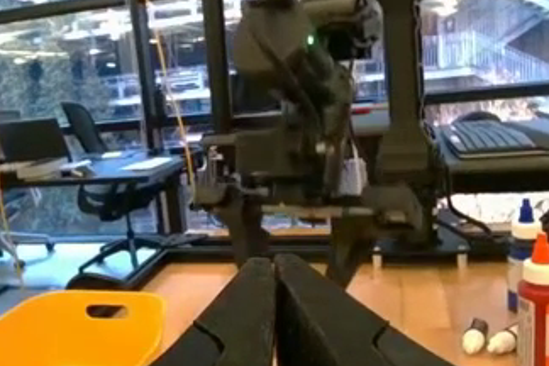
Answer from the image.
**Fingertips to the red bottle: how far?**
41.2 cm.

